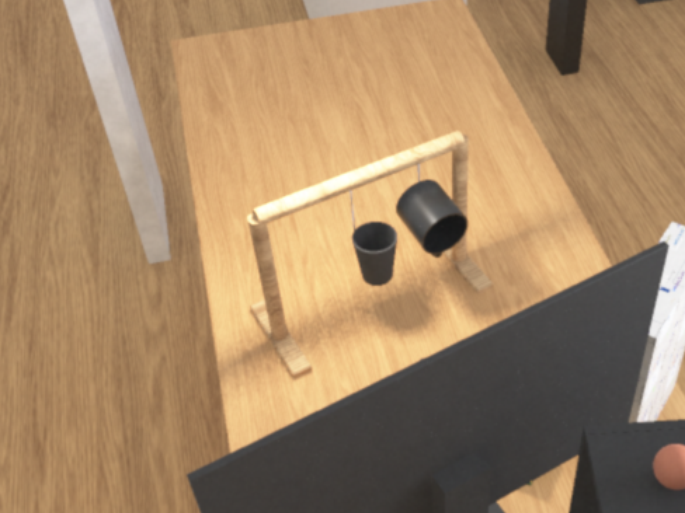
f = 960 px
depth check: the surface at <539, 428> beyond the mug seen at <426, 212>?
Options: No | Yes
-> No
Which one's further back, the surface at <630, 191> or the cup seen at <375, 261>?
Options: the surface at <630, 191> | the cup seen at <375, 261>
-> the surface at <630, 191>
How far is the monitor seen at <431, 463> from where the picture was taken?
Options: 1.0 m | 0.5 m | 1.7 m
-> 1.0 m
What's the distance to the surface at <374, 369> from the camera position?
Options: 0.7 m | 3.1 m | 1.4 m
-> 1.4 m
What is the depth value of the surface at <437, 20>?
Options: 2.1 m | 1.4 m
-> 2.1 m
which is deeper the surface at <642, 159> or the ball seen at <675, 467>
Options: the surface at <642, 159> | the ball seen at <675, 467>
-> the surface at <642, 159>
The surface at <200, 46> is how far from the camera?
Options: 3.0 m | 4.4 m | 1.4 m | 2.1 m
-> 2.1 m
